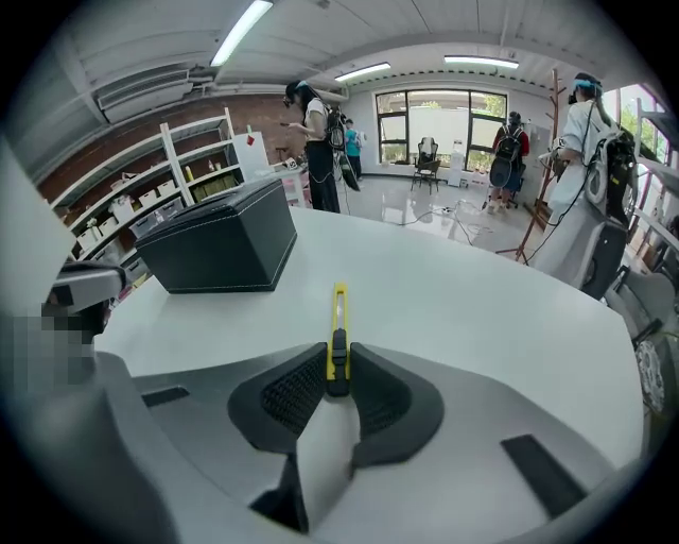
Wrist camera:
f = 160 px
Question: What's nearer the camera in this picture, the surface at (393,153) or the utility knife seen at (337,319)?
Answer: the utility knife seen at (337,319)

Question: I need the actual distance from the surface at (285,299) to the utility knife seen at (337,319), not the on-screen one. Answer in centimeters.
Answer: 5.9 cm

Question: Give me the range from the camera to the surface at (437,346). Answer in centimeters.
Answer: 10.4 cm

Question: What's the range from the camera to the surface at (285,299) (centimeters)?
Answer: 15.4 cm

Question: Which one is less deep in the scene, the surface at (455,313) or the surface at (451,140)?
Answer: the surface at (455,313)

Question: Distance of the surface at (346,291) from the lens (centimeters)?
Answer: 14.5 cm

